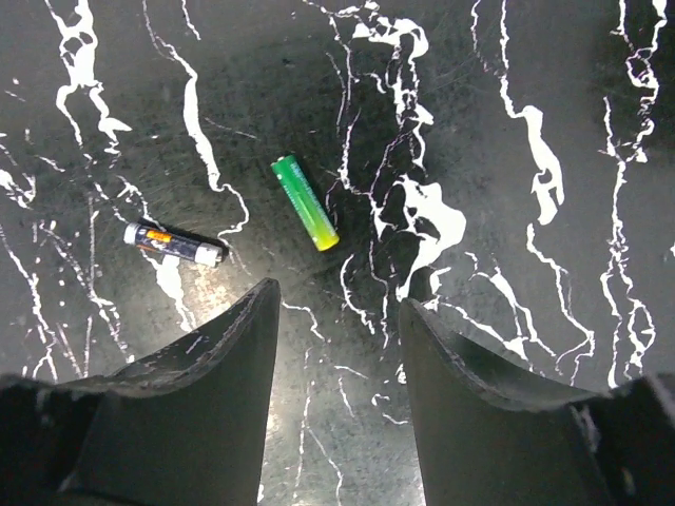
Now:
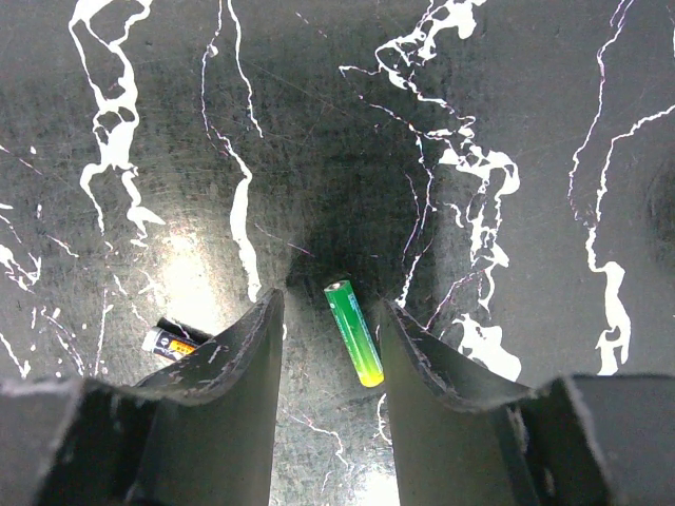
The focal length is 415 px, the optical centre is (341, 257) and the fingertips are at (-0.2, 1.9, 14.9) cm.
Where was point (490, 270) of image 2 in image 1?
[418, 129]
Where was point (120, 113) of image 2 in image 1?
[81, 37]
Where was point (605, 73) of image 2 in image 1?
out of view
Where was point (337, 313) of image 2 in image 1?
[285, 182]
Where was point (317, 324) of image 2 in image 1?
[273, 202]
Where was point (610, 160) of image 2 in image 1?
[505, 10]
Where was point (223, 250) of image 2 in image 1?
[182, 146]
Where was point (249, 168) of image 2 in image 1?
[193, 68]
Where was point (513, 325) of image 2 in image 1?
[449, 180]
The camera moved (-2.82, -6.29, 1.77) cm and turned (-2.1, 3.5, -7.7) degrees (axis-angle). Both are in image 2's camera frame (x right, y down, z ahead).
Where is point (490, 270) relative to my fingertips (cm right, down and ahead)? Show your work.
In image 1: (418, 129)
Lens distortion: small
Corrected for the turn = (418, 129) rotated by (2.1, -3.5, 7.7) degrees = (410, 124)
Disparity in y = 124 - 270 = -146 px
Pixels from centre = 124 - 257 = -133 px
Depth = (focal length * move down - pixels from centre * move ahead) / disparity = (415 * (-6.29) - (-133) * 1.77) / (-146) = (-2610.35 - (-235.41)) / (-146) = -2374.94 / (-146) = 16.3 cm
Right of the camera = (x - centre x) * depth / focal length = (490 - 341) * 16.3 / 415 = 5.9 cm
Down from the camera = (y - centre y) * depth / focal length = (270 - 257) * 16.3 / 415 = 0.5 cm
Offset = (right, down, depth) - fingertips = (5.9, 0.5, 16.3) - (-0.2, 1.9, 14.9) = (6.1, -1.4, 1.4) cm
Would closing now pinch that exact spot? no
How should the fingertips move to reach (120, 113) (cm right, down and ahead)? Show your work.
In image 1: (81, 37)
Lens distortion: small
Corrected for the turn = (81, 37) rotated by (2.1, -3.5, 7.7) degrees = (73, -29)
Disparity in y = -29 - 113 = -142 px
Pixels from centre = -29 - 257 = -286 px
Depth = (focal length * move down - pixels from centre * move ahead) / disparity = (415 * (-6.29) - (-286) * 1.77) / (-142) = (-2610.35 - (-506.22)) / (-142) = -2104.13 / (-142) = 14.8 cm
Right of the camera = (x - centre x) * depth / focal length = (120 - 341) * 14.8 / 415 = -7.9 cm
Down from the camera = (y - centre y) * depth / focal length = (113 - 257) * 14.8 / 415 = -5.1 cm
Offset = (right, down, depth) - fingertips = (-7.9, -5.1, 14.8) - (-0.2, 1.9, 14.9) = (-7.7, -7.0, -0.1) cm
Would closing now pinch that exact spot? no
